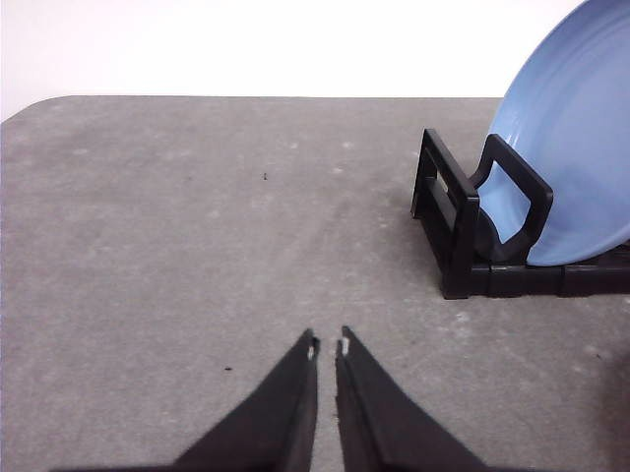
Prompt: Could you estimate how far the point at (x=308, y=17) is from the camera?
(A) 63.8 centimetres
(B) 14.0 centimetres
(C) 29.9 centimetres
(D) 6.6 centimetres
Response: (A)

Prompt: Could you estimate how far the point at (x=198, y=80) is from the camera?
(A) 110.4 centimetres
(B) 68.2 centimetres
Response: (B)

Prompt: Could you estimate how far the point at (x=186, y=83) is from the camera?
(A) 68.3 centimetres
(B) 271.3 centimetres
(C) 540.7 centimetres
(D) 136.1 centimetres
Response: (A)

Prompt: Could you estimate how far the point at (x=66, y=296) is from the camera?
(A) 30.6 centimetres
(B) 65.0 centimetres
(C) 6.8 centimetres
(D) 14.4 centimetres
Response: (A)

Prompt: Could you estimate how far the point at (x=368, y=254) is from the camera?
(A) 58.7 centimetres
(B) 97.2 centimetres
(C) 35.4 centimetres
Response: (C)

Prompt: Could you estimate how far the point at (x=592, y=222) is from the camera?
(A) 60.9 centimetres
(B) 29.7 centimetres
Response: (B)

